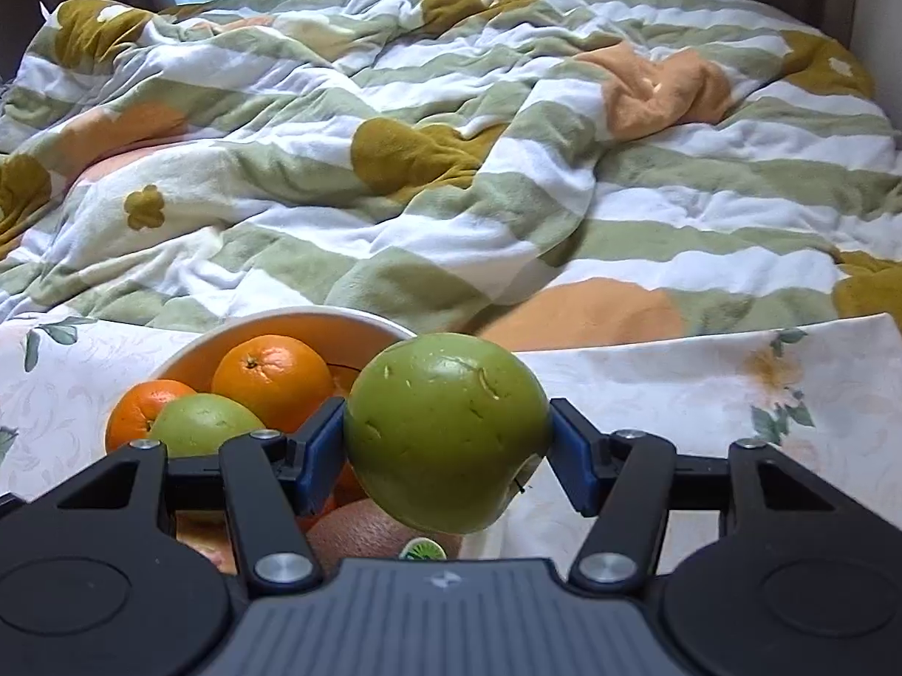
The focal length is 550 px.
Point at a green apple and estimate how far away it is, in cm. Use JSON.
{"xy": [445, 415], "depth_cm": 10.9}
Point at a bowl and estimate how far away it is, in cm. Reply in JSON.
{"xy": [343, 335], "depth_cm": 26.4}
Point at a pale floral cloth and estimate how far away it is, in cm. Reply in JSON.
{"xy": [827, 392], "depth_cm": 22.7}
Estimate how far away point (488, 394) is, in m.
0.11
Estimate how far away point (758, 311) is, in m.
0.41
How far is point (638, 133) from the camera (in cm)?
64.4
